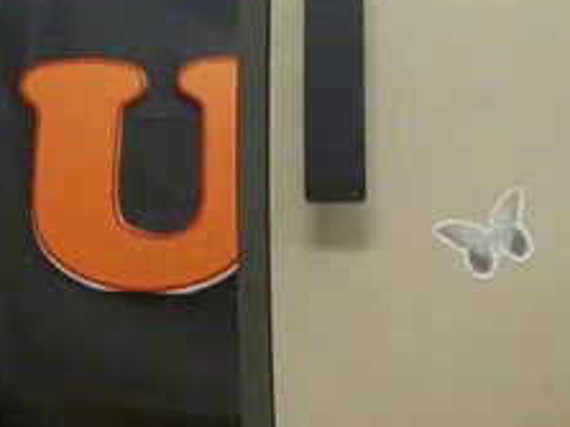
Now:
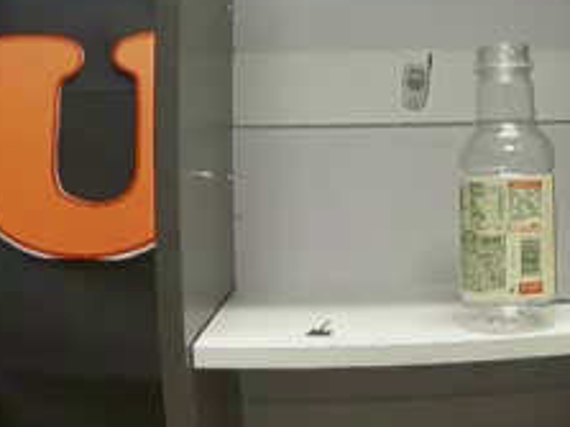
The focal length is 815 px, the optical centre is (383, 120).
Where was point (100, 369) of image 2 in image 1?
[168, 405]
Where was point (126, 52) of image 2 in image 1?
[191, 77]
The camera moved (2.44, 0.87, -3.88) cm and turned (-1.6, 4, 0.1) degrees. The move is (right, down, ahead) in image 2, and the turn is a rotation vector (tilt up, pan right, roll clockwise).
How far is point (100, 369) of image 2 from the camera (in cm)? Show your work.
Match in image 1: (168, 405)
Lens distortion: too large to triangulate
Depth ~ 91.2 cm
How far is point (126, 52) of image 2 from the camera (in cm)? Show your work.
Match in image 1: (191, 77)
Lens distortion: too large to triangulate
Depth ~ 90.9 cm
